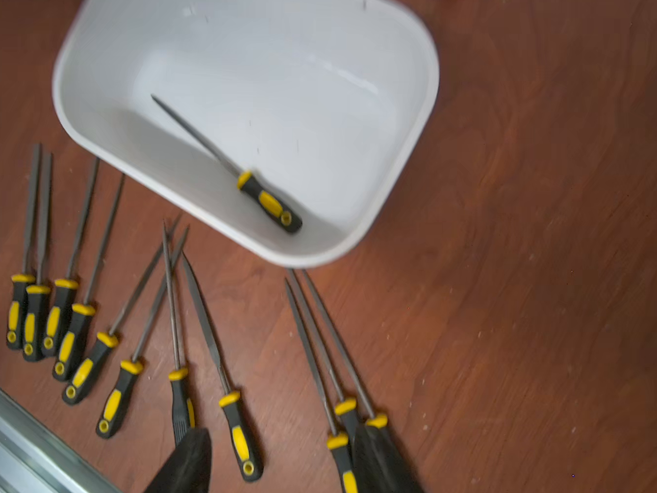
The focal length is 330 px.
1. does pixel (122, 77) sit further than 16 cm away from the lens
Yes.
